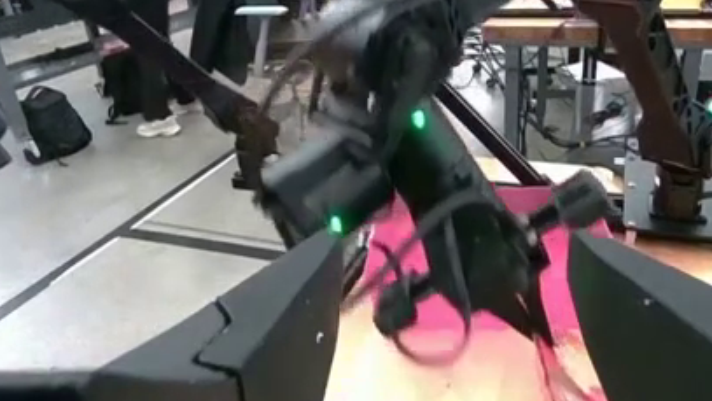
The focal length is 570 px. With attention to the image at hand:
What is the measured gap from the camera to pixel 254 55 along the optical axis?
3.00 meters

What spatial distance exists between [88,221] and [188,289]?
2.831ft

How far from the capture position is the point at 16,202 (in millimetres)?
3014

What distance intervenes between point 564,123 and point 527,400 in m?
2.65

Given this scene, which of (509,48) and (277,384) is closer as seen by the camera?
(277,384)

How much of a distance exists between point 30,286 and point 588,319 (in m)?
2.59

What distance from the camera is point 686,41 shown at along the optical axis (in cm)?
161.8

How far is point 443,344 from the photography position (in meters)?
0.56

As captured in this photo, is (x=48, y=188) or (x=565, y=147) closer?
(x=565, y=147)

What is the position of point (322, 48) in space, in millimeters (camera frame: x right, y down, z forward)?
(-20, -94, 348)

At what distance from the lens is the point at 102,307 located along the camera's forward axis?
214.6 centimetres

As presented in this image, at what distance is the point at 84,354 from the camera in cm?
194.0

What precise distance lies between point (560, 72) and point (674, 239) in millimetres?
2883

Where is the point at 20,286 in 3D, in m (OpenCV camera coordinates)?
(-1.284, 0.323, 2.334)

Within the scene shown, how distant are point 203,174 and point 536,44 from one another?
1929mm

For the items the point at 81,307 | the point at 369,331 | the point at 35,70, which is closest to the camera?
the point at 369,331

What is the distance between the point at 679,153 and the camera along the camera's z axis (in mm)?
597

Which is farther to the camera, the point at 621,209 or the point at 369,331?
the point at 621,209

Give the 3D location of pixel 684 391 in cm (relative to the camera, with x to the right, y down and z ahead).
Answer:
(4.1, 2.4, 6.9)

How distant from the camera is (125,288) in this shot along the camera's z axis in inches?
88.20

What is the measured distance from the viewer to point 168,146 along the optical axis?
3494 mm

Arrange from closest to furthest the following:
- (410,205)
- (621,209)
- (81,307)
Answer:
(410,205)
(621,209)
(81,307)

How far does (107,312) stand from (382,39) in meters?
2.07
